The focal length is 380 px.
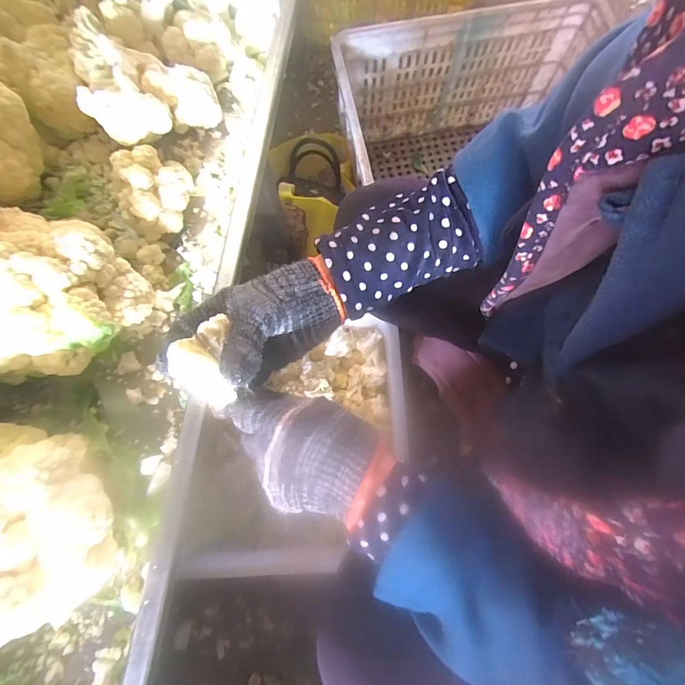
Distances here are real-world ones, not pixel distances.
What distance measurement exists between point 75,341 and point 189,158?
0.283m

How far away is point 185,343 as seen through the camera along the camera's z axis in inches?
11.68

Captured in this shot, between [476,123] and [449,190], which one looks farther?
[476,123]

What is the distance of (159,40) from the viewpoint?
20.05 inches

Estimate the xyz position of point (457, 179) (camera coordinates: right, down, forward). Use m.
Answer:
(0.097, -0.138, 0.323)

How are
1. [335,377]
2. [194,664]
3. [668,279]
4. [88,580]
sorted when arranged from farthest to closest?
[194,664] → [335,377] → [88,580] → [668,279]

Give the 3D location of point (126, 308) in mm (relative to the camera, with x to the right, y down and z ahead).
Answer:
(-221, -35, 396)

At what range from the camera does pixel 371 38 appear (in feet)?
2.428

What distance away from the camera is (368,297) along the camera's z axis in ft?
1.067

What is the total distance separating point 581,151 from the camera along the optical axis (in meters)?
0.153

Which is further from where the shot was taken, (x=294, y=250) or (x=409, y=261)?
(x=294, y=250)

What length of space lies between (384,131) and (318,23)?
0.363 m

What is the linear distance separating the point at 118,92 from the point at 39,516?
429 mm

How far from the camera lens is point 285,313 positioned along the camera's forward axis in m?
0.291

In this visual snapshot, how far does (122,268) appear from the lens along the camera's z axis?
1.308 ft

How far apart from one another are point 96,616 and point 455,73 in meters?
1.115

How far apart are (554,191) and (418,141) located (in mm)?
957

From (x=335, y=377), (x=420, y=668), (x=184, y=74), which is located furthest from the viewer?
(x=335, y=377)

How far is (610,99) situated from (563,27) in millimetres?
933

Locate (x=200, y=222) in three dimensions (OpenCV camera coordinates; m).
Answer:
(-0.181, -0.153, 0.492)

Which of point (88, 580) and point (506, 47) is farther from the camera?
point (506, 47)

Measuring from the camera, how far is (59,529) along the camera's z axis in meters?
0.319

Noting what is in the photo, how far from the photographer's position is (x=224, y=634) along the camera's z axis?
72.1 centimetres
